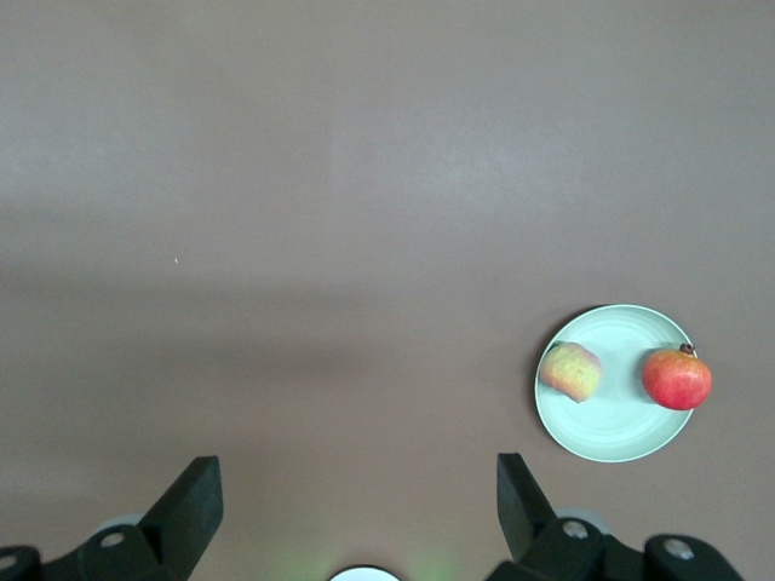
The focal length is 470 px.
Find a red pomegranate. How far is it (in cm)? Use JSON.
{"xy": [677, 379], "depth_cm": 57.8}
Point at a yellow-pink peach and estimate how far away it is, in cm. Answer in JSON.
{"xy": [569, 372], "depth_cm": 58.2}
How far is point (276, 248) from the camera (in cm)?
63.3
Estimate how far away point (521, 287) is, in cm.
63.6
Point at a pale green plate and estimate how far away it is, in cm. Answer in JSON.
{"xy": [618, 426], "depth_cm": 65.5}
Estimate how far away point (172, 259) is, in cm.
63.8
